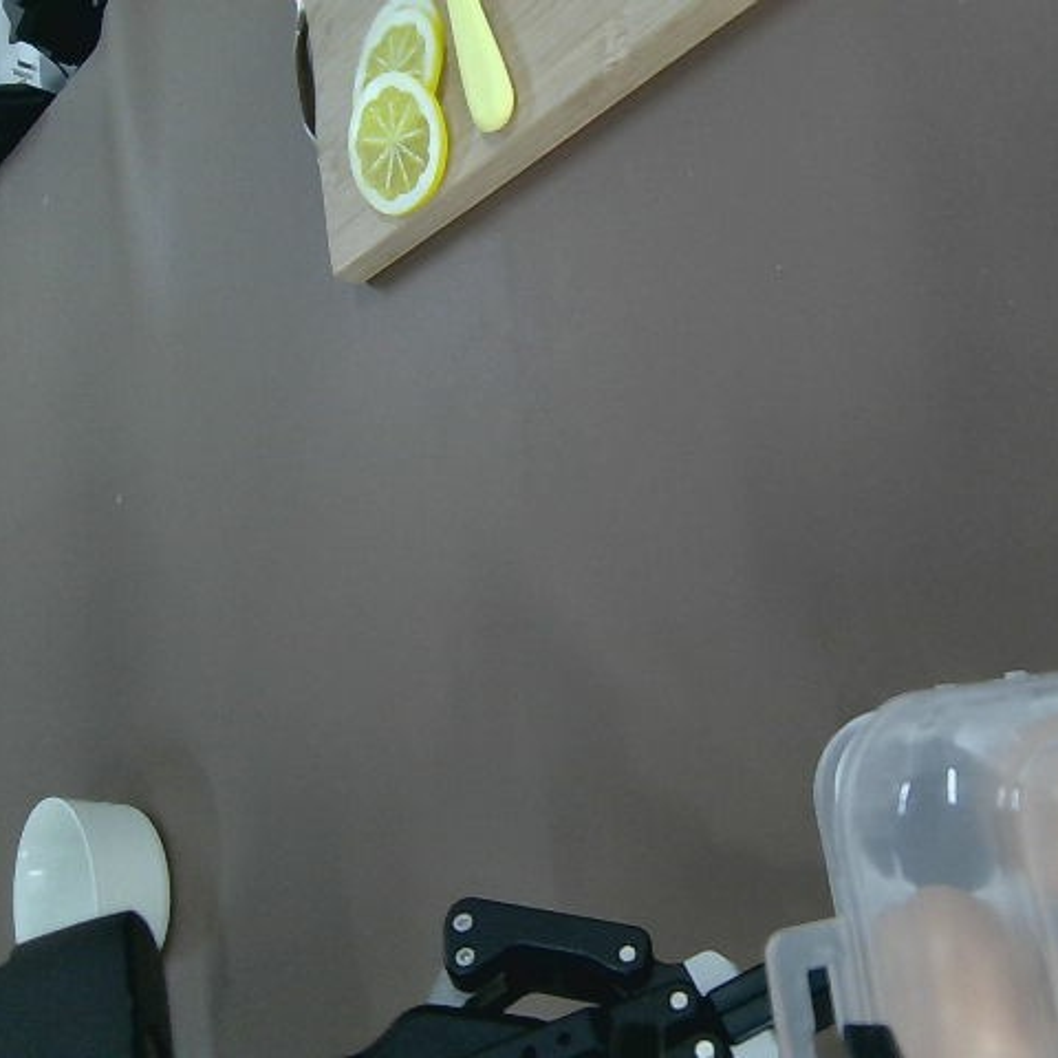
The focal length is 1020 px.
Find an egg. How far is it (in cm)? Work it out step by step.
Location: (959, 981)
Opposite edges: (873, 972), (1041, 972)
Span in the image = 1041 - 873 = 168 px
True span ≈ 3.8 cm
Depth = focal length · true span / span in the image = 1020 · 3.8 / 168 = 23.1 cm
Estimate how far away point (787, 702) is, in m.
0.325
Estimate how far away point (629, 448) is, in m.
0.375
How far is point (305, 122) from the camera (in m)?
0.522
